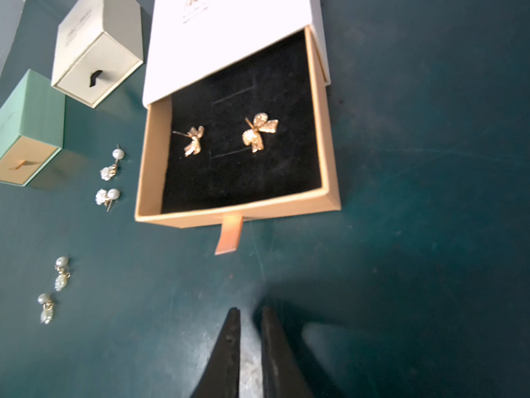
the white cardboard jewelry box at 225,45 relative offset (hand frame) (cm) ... left 0.9, up 10.0, forward 6.0
